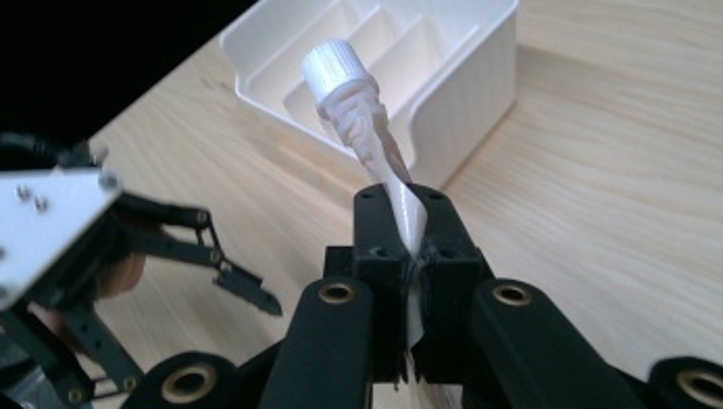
[request] Distance of the spot at column 505, row 299 from camera < 10 centimetres?
[reply] yes
[request] Work out which of the spot at column 415, row 176 and the spot at column 390, row 5 is closer to the camera.
[reply] the spot at column 415, row 176
[request] Say which is more distant from the camera: the spot at column 526, row 57 or the spot at column 55, row 236.
[reply] the spot at column 526, row 57
[request] Give the depth of the spot at column 688, row 347 relative to the camera. No need to be exact. Say it as you would aloud.
[reply] twenty-three centimetres
[request] In this picture, how far from the camera is the spot at column 409, row 86? No need to be exact. Say it as you would aloud.
[reply] thirty-eight centimetres
[request] What is the true 3D distance from the spot at column 415, row 176 to the spot at column 505, row 299? No need to be exact. Say it as you would aloud.
[reply] twenty-three centimetres
